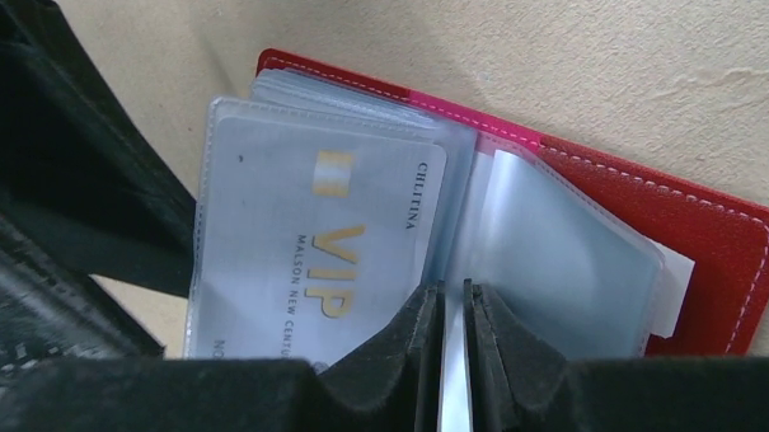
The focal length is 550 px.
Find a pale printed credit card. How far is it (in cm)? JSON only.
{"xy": [319, 192], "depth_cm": 13.2}
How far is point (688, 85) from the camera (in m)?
0.124
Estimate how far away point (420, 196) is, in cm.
14.1
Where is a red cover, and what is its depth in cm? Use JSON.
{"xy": [731, 234], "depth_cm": 12.2}
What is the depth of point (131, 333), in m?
0.104
